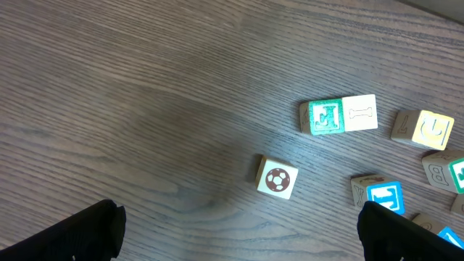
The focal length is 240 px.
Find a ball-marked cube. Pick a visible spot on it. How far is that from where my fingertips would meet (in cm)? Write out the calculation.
Where the fingertips would meet: pixel (230, 214), depth ~ 9.5 cm
Ball-marked cube: pixel (276, 177), depth ~ 21.1 cm
Forward = object depth - fingertip depth = 21.1 - 9.5 = 11.6 cm
Right of the fingertips ~ 4.0 cm
Down from the fingertips ~ 0.7 cm
Straight-line distance = sqrt(forward**2 + right**2 + down**2) = sqrt(11.6**2 + 4.0**2 + 0.7**2) = 12.3 cm
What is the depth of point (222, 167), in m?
0.24
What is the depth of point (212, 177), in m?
0.24
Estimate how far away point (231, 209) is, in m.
0.24
